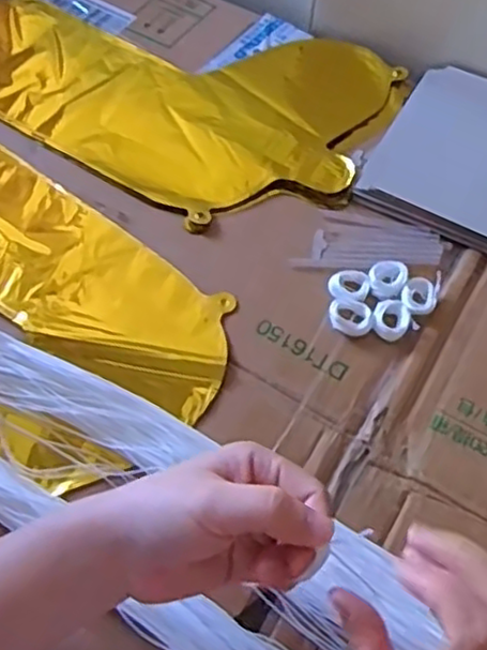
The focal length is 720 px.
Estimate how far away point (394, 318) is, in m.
0.465
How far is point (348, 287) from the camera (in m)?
0.480
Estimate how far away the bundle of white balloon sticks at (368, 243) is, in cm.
51.1
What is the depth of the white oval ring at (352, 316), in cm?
46.8
